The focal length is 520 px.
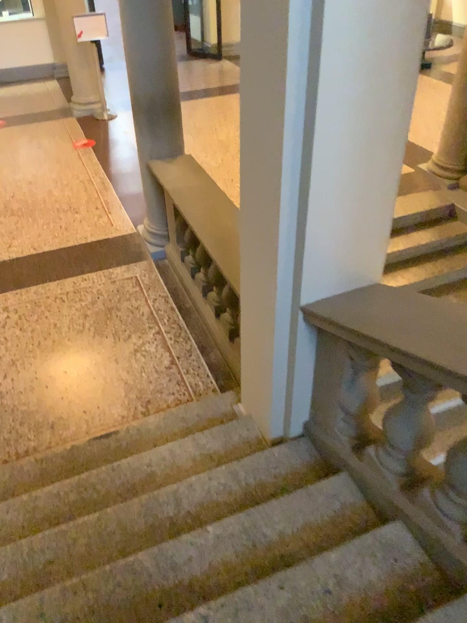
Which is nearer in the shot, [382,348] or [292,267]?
[382,348]

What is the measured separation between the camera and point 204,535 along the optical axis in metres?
1.96

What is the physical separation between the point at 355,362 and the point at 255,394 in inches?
29.7

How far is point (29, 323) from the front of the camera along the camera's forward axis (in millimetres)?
3949

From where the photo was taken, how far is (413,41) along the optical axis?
5.24 feet

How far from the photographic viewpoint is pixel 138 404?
3293 mm

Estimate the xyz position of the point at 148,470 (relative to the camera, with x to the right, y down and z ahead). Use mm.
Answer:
(-421, 824, 2576)

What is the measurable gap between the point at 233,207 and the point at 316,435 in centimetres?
169

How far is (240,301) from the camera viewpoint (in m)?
2.44

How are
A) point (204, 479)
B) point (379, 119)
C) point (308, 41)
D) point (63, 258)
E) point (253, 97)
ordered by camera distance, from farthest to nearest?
point (63, 258) > point (204, 479) > point (253, 97) > point (379, 119) > point (308, 41)

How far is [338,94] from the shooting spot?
5.12ft

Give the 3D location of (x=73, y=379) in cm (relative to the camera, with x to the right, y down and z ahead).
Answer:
(-108, 50, 348)

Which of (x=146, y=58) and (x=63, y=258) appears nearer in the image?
(x=146, y=58)

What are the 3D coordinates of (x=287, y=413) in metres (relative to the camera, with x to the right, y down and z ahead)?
(0.26, 0.51, 2.43)

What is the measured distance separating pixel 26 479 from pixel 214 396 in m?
1.18

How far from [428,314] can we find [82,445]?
6.74ft

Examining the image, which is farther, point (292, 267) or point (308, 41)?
point (292, 267)

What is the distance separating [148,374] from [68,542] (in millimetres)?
1488

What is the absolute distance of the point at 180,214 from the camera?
3617mm

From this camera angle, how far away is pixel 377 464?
2.06 metres

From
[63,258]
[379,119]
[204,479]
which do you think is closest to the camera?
[379,119]

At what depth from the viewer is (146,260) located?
182 inches

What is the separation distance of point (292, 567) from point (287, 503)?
0.90 ft
